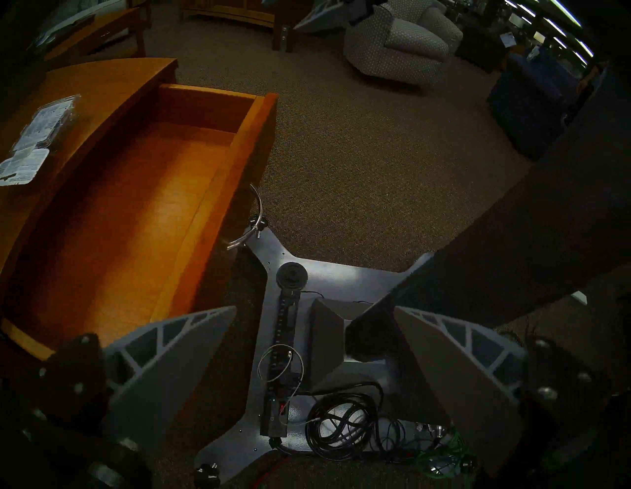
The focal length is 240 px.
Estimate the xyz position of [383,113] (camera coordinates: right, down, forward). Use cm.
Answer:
(48.6, -92.9, 160.1)

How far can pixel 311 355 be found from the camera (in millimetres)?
598

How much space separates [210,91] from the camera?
0.372m

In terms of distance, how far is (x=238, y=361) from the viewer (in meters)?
0.685

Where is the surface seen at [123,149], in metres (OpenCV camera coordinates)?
(-0.338, -0.170, 0.368)

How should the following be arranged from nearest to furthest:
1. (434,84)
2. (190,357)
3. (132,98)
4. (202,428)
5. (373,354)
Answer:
(190,357), (132,98), (373,354), (202,428), (434,84)

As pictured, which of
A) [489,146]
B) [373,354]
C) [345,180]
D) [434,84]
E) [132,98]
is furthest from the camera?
[434,84]

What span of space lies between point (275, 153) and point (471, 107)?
83.76 inches

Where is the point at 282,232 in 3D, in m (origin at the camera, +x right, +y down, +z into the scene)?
(-0.127, -0.054, 0.951)

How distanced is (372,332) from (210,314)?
1.433 ft

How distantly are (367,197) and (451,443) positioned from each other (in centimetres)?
98.0

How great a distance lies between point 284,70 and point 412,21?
47.48 inches

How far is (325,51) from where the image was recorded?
2.042 meters

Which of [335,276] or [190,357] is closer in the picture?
[190,357]

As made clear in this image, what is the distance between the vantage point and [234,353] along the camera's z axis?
0.695m

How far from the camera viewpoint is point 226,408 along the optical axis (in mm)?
614

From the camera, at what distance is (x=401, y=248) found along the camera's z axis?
3.359 ft

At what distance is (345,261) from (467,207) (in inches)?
33.16

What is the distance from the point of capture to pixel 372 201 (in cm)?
113.5

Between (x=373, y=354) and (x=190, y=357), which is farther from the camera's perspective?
(x=373, y=354)

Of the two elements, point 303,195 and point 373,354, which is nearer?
point 373,354

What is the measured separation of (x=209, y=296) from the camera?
0.231 meters

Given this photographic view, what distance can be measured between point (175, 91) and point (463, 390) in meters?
0.521
